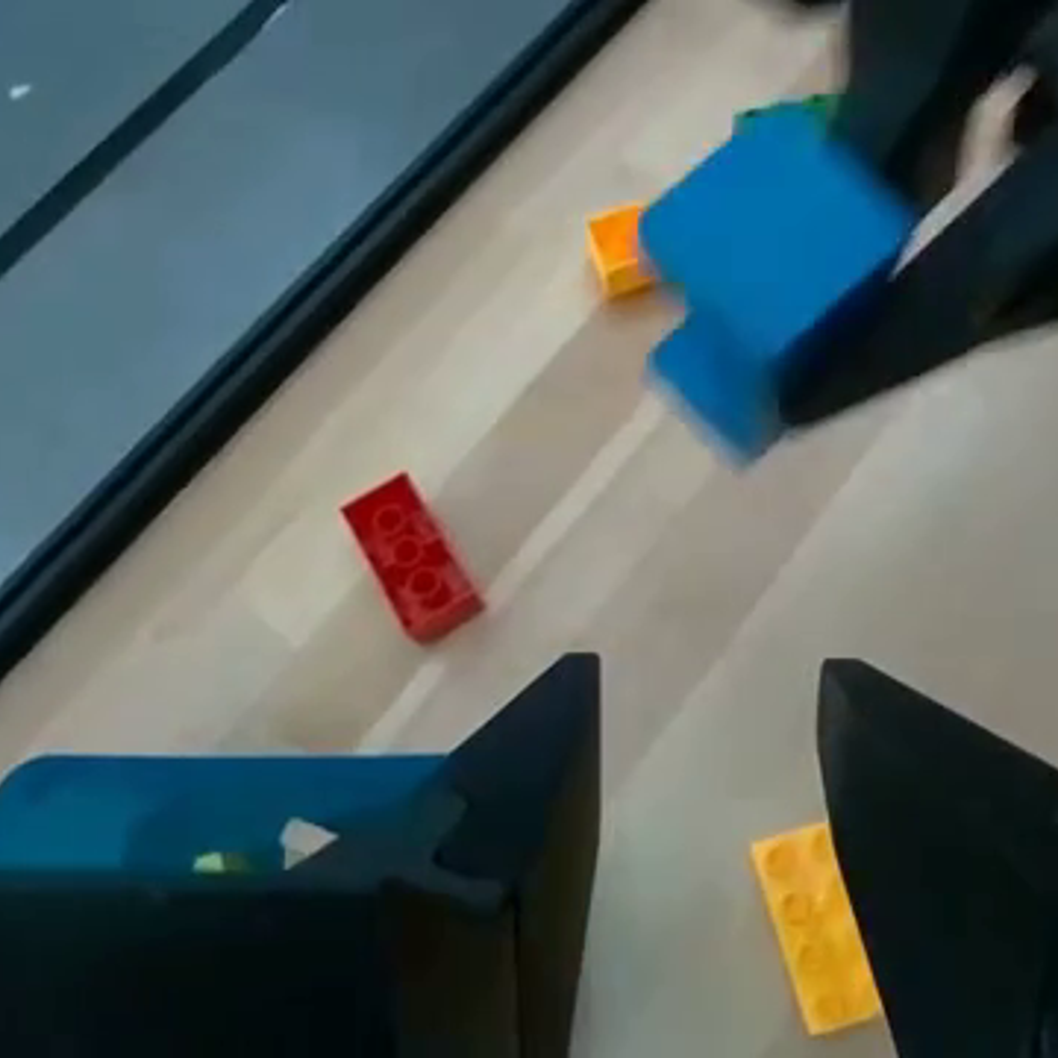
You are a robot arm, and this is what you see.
Query: how wide the red brick is? No need to be exact.
Result: 0.03 metres
Query: What's the span of the red brick along its longest direction? No need to be exact.
Result: 0.07 metres
Query: In this picture, how far from the camera is the teal tray? No need to be exact.
Result: 0.35 metres
Query: Measure the straight-line distance from the red brick at (x=412, y=559) to the teal tray at (x=210, y=809). No need to be exact.
Result: 0.12 metres
Query: What's the camera's distance to the red brick? No need to be exact.
Result: 0.38 metres
